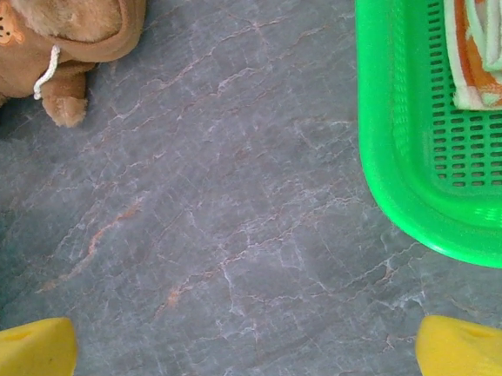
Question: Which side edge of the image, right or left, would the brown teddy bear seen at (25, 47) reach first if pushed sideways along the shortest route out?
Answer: left

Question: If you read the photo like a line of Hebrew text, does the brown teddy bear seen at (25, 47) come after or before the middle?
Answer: after

